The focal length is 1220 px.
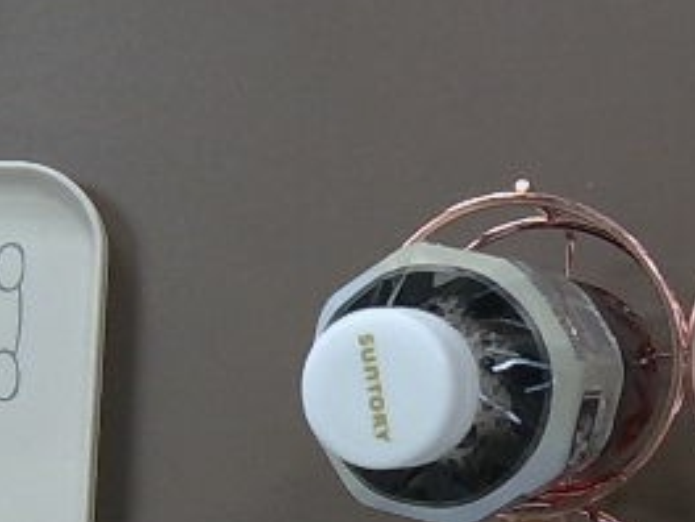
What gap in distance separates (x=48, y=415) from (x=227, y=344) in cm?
7.2

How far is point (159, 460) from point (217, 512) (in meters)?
0.03

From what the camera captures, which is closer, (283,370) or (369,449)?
(369,449)

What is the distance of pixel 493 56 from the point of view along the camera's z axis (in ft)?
1.51

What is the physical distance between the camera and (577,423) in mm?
268

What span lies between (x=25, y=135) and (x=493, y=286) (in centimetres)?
29.0

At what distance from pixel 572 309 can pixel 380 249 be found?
187mm

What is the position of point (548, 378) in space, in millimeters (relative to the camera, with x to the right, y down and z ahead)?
(41, 24, 251)

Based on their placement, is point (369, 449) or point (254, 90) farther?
point (254, 90)

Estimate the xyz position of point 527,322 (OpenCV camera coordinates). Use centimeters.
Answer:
(3.7, 1.3, 25.4)

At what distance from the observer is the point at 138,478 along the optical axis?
471 millimetres

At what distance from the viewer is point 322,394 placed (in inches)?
9.17

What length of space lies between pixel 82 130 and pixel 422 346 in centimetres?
29.8

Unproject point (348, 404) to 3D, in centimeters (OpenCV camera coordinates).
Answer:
(0.0, 2.7, 23.1)

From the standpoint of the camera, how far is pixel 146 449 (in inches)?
18.55

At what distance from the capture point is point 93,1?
499mm

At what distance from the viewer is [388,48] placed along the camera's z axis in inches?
18.54

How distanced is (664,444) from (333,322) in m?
0.22

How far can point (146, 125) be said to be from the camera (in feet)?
1.60

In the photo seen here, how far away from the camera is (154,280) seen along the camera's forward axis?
47.9cm

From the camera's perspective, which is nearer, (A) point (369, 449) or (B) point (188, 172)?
(A) point (369, 449)
